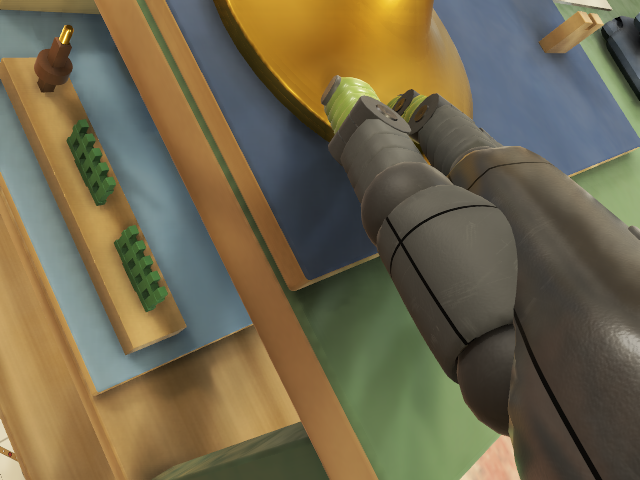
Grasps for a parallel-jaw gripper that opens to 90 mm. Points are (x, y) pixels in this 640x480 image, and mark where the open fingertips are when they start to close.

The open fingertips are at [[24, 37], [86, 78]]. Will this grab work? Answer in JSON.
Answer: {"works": true}

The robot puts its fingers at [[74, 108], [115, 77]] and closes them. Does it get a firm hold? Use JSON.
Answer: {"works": false, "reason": "misses"}

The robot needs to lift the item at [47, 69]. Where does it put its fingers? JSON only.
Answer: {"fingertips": [[29, 48], [80, 71]]}

